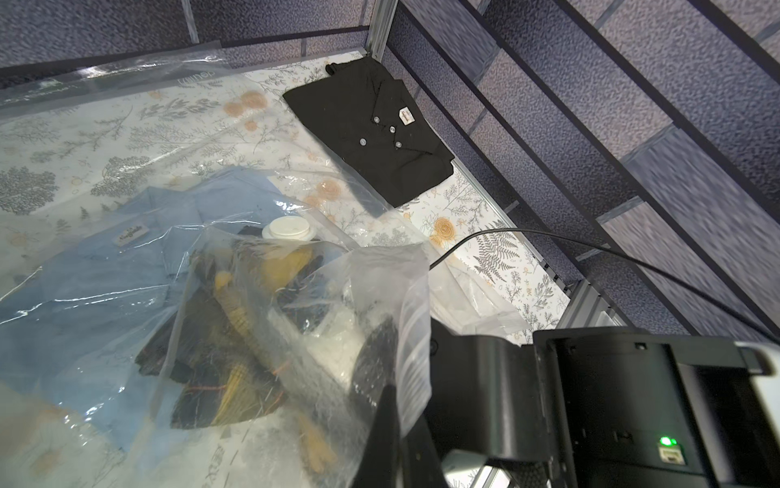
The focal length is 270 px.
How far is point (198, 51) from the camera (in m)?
0.453
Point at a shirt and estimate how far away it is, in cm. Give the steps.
Location: (356, 109)
Edges: (326, 66), (416, 196)
Size in the image = √((416 − 326)² + (196 − 66)²) = 158 px
True size ≈ 31.1 cm
Distance = focal length × true size / size in the image = 270 × 31.1 / 158 = 53.1 cm
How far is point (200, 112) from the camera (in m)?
0.426
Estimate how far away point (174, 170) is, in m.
0.378
